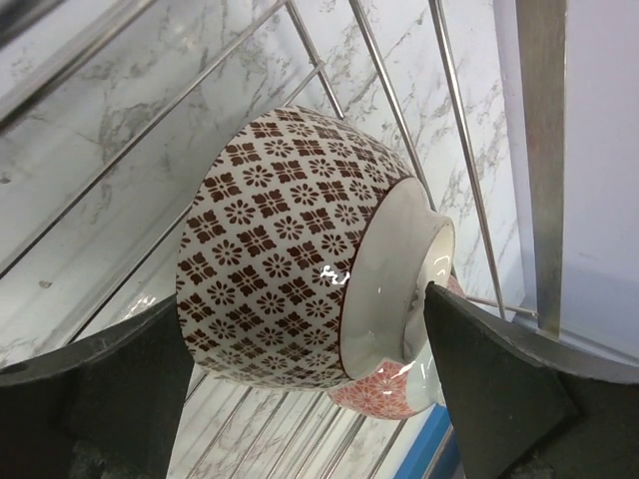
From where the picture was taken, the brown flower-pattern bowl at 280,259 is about 0.099 m away.
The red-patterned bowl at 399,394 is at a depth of 0.218 m.
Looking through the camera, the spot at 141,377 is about 0.097 m away.
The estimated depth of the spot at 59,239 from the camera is 0.139 m.
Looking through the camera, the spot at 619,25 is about 0.266 m away.
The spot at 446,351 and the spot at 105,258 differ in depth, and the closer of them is the spot at 446,351.
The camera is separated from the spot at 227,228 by 0.100 m.
